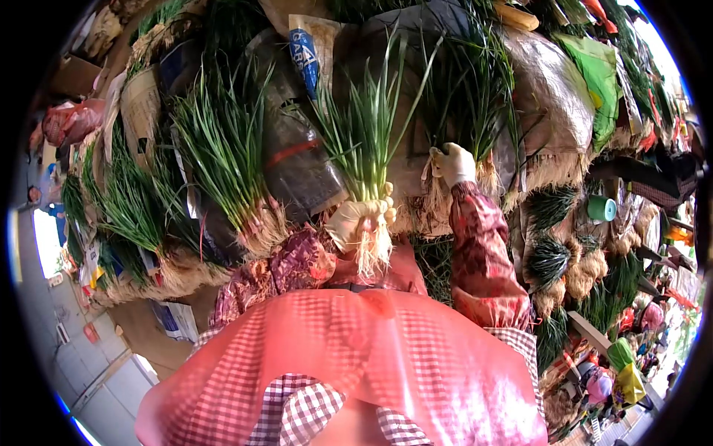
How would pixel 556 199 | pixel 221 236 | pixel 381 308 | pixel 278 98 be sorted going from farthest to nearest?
pixel 556 199, pixel 221 236, pixel 278 98, pixel 381 308

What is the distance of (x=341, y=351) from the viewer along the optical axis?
0.593 feet

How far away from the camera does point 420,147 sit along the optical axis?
1.645 feet

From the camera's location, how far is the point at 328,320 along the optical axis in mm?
220

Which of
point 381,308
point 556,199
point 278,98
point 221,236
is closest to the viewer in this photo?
point 381,308

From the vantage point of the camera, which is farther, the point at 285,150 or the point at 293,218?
the point at 293,218

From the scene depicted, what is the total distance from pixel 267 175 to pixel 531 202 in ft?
4.899

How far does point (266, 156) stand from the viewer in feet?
1.630

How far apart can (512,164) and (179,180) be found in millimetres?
906

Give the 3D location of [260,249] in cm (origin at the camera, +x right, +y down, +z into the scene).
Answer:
(-26.3, 7.0, 53.3)

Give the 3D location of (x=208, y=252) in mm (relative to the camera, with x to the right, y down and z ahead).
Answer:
(-477, 94, 575)

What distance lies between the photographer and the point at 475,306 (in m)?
0.277

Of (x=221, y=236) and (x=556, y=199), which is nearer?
(x=221, y=236)

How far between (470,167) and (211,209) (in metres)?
0.644

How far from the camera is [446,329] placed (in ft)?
0.719

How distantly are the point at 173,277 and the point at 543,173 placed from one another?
131.0 centimetres

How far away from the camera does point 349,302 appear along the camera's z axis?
24.3 centimetres

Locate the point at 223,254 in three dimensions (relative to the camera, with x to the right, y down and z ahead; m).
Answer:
(-0.389, 0.089, 0.539)

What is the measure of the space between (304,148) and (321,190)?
0.104 m

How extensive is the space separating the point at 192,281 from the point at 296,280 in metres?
0.825

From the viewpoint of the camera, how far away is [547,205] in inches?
46.15

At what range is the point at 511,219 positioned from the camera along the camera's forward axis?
127.8cm
